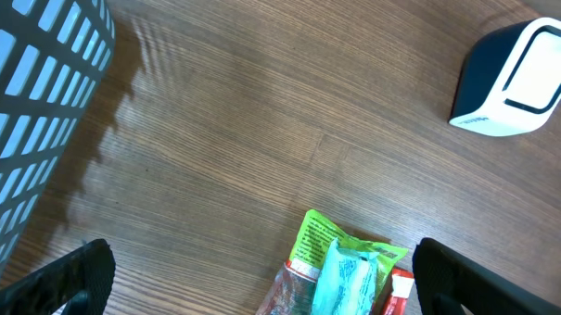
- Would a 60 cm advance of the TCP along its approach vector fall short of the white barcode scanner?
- Nope.
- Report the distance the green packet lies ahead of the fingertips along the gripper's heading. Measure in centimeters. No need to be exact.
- 19 cm.
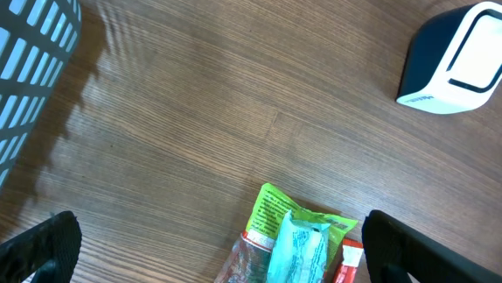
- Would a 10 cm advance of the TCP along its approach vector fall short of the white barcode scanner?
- Yep.
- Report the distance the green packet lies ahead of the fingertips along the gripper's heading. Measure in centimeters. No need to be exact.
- 19 cm.
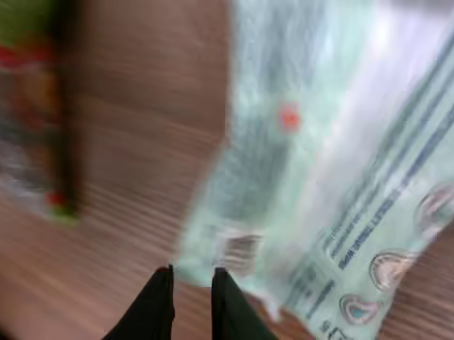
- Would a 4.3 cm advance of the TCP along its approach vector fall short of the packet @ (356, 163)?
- Nope.
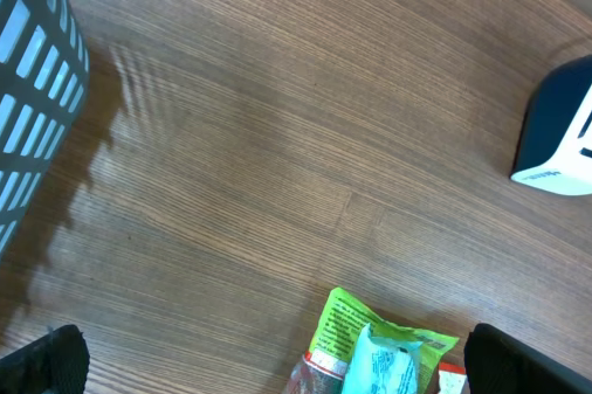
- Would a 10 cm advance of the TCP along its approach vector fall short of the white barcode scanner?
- Yep.
